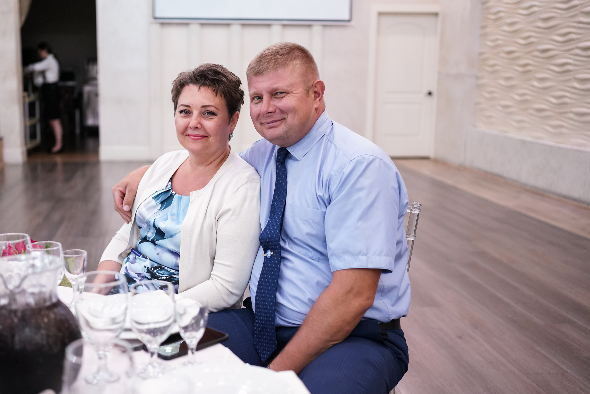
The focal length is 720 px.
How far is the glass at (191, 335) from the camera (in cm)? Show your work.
Edge pixels: (191, 299), (193, 364)
True size ~ 11.4 cm
Size in the image = sqrt((193 - 191)**2 + (364 - 299)**2) = 65 px
Depth = focal length * true size / size in the image = 720 * 11.4 / 65 = 126.3 cm
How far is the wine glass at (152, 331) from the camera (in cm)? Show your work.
Edge pixels: (150, 280), (156, 377)
True size ~ 16.7 cm
Size in the image = sqrt((156 - 150)**2 + (377 - 280)**2) = 97 px
Depth = focal length * true size / size in the image = 720 * 16.7 / 97 = 124.0 cm
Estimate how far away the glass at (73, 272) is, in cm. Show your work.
Edge pixels: (73, 249), (73, 291)
True size ~ 9.2 cm
Size in the image = 291 - 249 = 42 px
Depth = focal length * true size / size in the image = 720 * 9.2 / 42 = 157.7 cm
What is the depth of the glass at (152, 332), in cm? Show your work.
Edge pixels: (150, 280), (157, 376)
True size ~ 16.6 cm
Size in the image = sqrt((157 - 150)**2 + (376 - 280)**2) = 96 px
Depth = focal length * true size / size in the image = 720 * 16.6 / 96 = 124.5 cm
